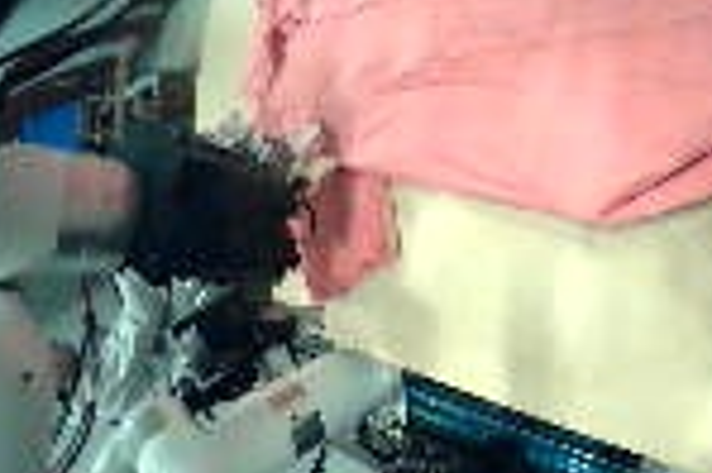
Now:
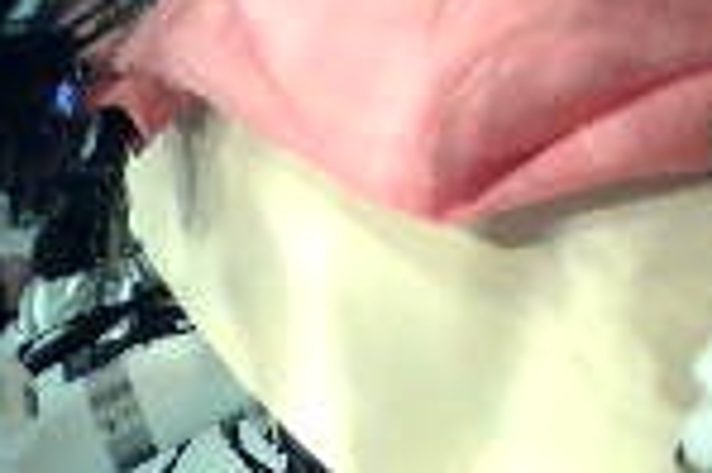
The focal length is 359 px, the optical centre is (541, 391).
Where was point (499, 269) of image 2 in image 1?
[594, 255]
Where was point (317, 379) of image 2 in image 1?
[486, 335]
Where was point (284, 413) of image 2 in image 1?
[448, 370]
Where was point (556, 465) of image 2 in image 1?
[628, 331]
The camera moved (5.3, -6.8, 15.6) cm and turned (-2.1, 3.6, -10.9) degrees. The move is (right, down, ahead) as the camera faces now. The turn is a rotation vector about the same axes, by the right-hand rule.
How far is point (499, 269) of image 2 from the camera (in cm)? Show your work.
Same point in image 1: (594, 255)
Lens distortion: small
Without the rotation = (594, 255) rotated by (2.1, -3.6, 10.9) degrees = (598, 252)
Shift in x = 598 - 499 = 99 px
Pixels from centre = 598 - 541 = 57 px
Depth = (focal length * move right - pixels from centre * move ahead) / shift = (359 * 5.3 - 57 * 15.6) / 99 = (1902.7 - 889.2) / 99 = 1013.5 / 99 = 10.2 cm
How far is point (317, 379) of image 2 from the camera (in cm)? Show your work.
Same point in image 1: (486, 335)
Lens distortion: too large to triangulate
Depth: about 16.2 cm
